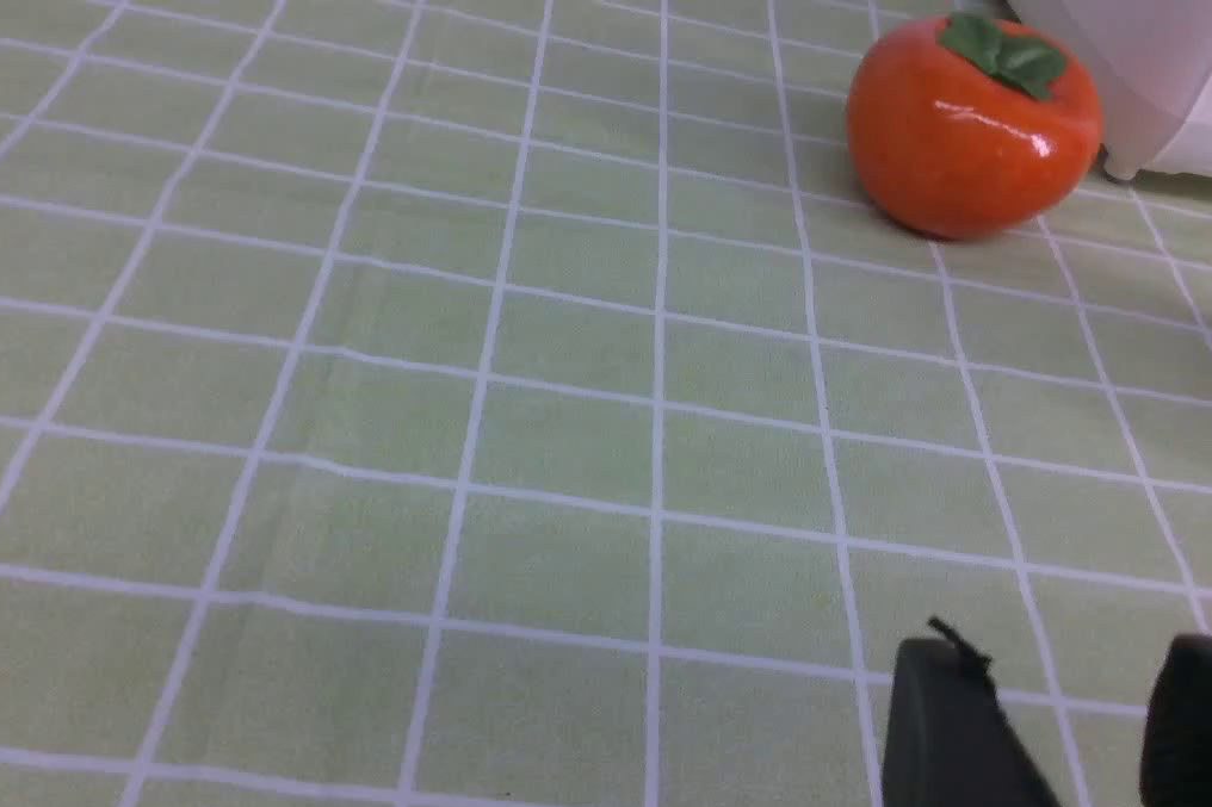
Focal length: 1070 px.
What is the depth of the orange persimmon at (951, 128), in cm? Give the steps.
Real size ≈ 8.3 cm
Endpoints: (849, 150), (1097, 99)
Size in pixels = sqrt((1097 - 849)^2 + (150 - 99)^2) = 253 px
Distance from the camera = focal length * real size / size in pixels = 1070 * 8.3 / 253 = 35.1 cm
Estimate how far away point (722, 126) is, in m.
0.403
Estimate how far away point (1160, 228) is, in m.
0.421
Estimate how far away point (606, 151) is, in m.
0.376
